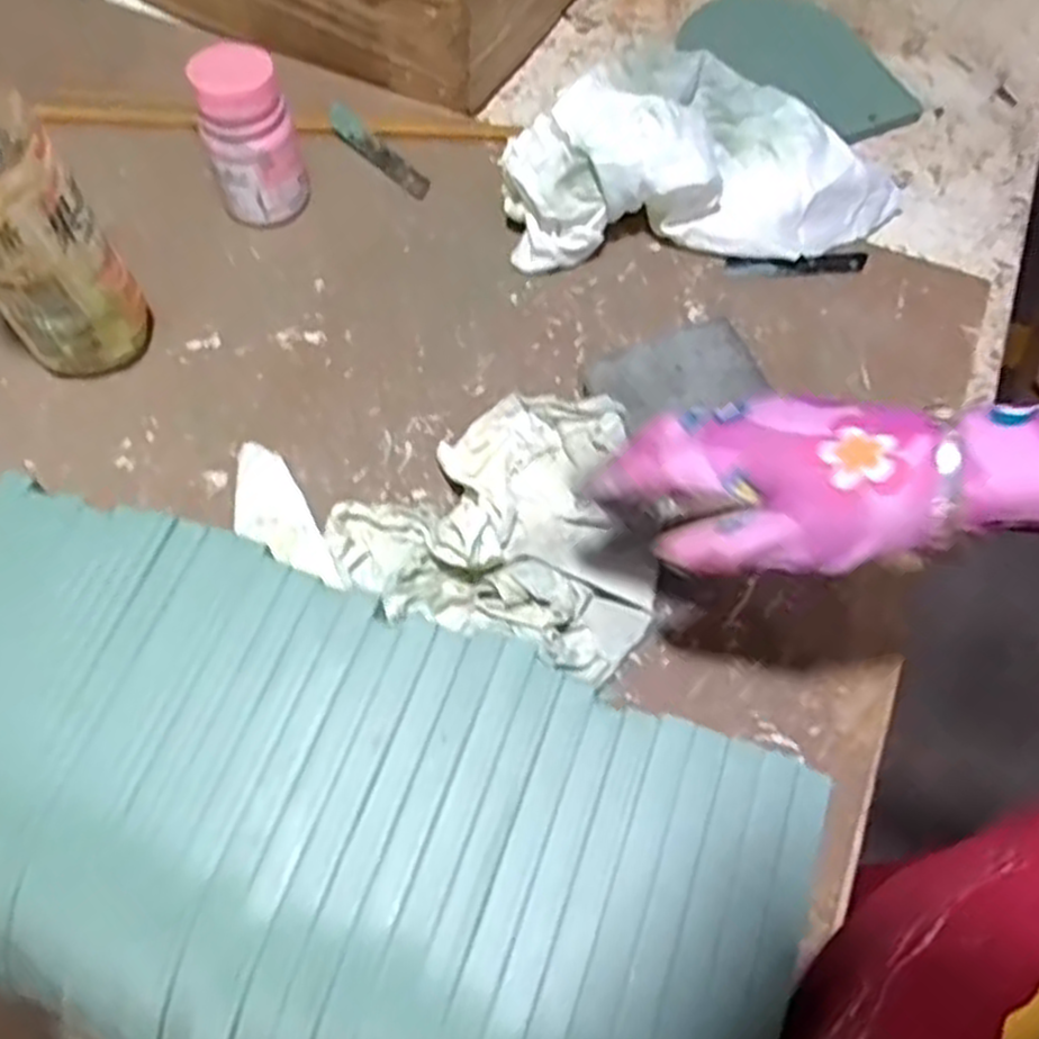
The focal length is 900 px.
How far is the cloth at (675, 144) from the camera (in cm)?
58.9
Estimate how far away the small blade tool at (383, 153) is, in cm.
64.0
